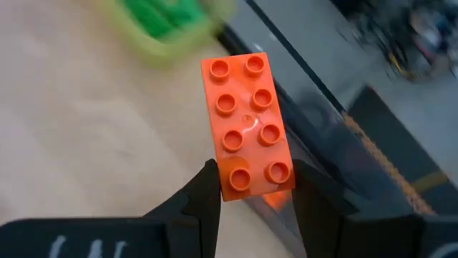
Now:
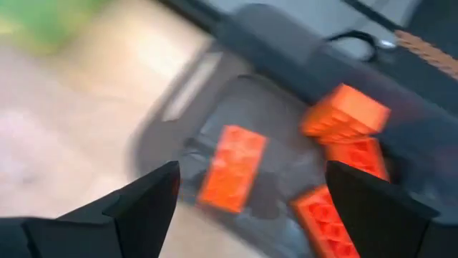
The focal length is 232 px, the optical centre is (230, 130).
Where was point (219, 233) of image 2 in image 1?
[247, 225]
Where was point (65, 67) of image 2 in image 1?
[164, 80]
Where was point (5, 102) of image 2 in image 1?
[117, 92]
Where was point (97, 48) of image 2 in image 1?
[188, 75]
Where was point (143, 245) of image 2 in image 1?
on the gripper
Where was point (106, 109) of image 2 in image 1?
[188, 119]
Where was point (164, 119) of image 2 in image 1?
hidden
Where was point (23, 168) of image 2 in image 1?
[121, 145]
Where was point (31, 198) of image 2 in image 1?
[123, 168]
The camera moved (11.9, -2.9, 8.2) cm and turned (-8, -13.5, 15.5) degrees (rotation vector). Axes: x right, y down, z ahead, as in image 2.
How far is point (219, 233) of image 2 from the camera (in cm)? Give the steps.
In image 1: (247, 225)
Lens distortion: small
Corrected for the turn = (247, 225) rotated by (8, 13.5, -15.5) degrees = (323, 178)
Disparity in x = 323 - 219 = 104 px
Pixels from centre = 323 - 230 = 93 px
Depth = (focal length × move right - pixels from centre × move ahead) / disparity = (232 × 11.9 - 93 × 8.2) / 104 = (2760.8 - 762.6) / 104 = 1998.2 / 104 = 19.2 cm
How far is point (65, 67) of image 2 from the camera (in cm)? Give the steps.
In image 1: (164, 80)
Lens distortion: small
Corrected for the turn = (164, 80) rotated by (8, 13.5, -15.5) degrees = (203, 61)
Disparity in x = 203 - 65 = 138 px
Pixels from centre = 203 - 230 = -27 px
Depth = (focal length × move right - pixels from centre × move ahead) / disparity = (232 × 11.9 - (-27) × 8.2) / 138 = (2760.8 - (-221.4)) / 138 = 2982.2 / 138 = 21.6 cm
